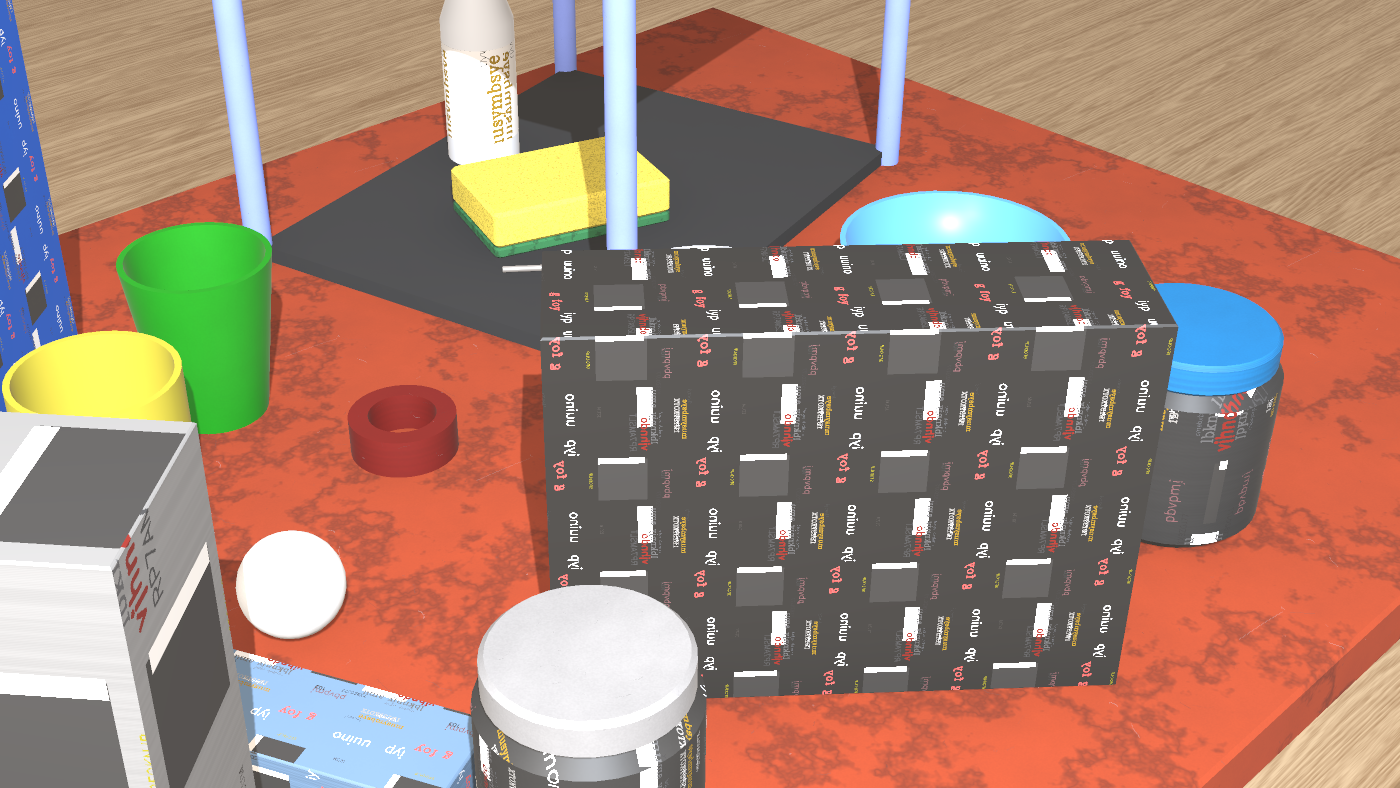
Q: So how far away from us is the cup @ 207,318 in this picture? Report lengths in centimeters.
A: 83.2
Q: So how far away from us is the sponge @ 548,197 in this picture? Report lengths in centimeters.
A: 101.1
Q: So how far away from us is the box @ 860,454 in this picture? Report lengths in centimeters.
A: 66.1
Q: So how far away from us is the spot at 461,216 in this picture? Report lengths in centimeters.
A: 104.6
Q: So how far away from us is the spot at 1273,772 in this picture? Report lengths in centimeters.
A: 187.3
Q: So how far away from us is the spot at 648,150 in this picture? Report lengths in centimeters.
A: 112.9
Q: Looking at this photo, what's the depth of the spot at 303,702? Report lengths in centimeters.
A: 66.1
